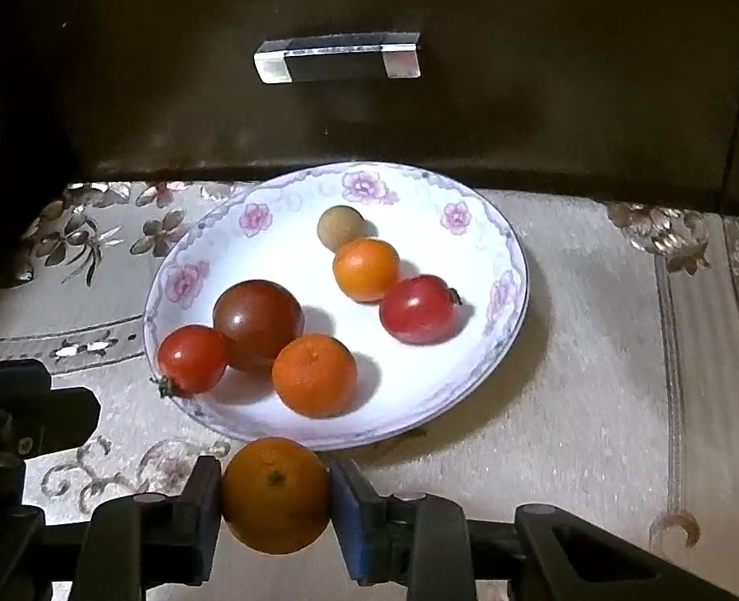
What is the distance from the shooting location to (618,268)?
0.950ft

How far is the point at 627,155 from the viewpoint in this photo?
0.306m

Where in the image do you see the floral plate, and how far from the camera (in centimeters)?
(431, 405), 21.9 centimeters

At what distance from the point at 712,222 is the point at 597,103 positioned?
94 millimetres

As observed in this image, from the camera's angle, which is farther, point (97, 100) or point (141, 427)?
point (97, 100)

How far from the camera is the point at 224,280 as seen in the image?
1.014ft

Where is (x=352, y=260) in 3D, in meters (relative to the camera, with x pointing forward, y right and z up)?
(0.280, -0.008, 0.019)

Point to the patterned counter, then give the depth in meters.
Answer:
(591,389), 0.246 meters

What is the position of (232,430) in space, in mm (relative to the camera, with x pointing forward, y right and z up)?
(223, -53, -51)

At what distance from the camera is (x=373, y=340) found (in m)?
0.277

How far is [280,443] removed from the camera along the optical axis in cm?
13.5

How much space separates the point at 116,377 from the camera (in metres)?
0.286

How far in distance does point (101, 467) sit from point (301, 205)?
7.01 inches

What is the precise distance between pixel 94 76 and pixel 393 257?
23.8cm

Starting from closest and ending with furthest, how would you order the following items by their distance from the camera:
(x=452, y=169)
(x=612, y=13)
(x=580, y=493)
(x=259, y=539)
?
(x=259, y=539)
(x=580, y=493)
(x=612, y=13)
(x=452, y=169)

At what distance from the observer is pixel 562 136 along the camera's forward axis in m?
0.310

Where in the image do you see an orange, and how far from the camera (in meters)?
(276, 495), 0.126 meters

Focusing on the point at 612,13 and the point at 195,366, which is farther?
the point at 612,13

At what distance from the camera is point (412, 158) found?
344mm

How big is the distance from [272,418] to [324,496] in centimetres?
11.7
